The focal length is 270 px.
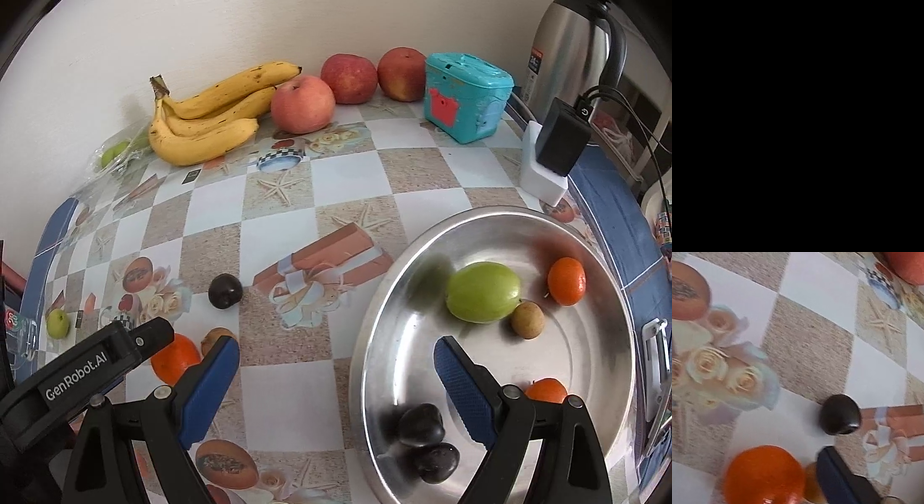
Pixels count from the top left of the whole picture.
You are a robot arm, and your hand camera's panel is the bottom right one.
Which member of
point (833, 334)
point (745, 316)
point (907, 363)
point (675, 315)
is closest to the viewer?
point (675, 315)

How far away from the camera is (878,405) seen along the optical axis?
20.3cm

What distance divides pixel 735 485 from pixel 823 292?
15.2cm

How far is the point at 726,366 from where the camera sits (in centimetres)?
15.0

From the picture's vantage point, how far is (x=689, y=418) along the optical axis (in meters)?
0.13

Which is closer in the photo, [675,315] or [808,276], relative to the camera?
[675,315]

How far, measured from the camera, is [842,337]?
0.653 feet

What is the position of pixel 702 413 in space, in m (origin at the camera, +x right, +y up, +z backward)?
(-0.050, -0.019, -0.137)

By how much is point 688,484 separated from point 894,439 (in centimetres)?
15.7

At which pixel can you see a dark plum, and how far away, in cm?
(840, 414), 15.9 cm

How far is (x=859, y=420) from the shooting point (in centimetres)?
16.4

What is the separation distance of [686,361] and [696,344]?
12mm

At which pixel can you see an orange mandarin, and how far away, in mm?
[764, 485], 112 mm

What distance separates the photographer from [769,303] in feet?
0.57

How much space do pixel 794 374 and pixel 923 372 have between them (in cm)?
14.8

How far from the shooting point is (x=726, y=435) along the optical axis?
0.14 meters

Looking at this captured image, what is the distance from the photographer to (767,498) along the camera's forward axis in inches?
4.38

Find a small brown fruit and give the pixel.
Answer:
[813, 482]

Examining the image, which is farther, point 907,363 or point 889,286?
point 889,286

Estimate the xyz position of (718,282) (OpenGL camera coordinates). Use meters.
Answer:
(-0.049, 0.061, -0.160)
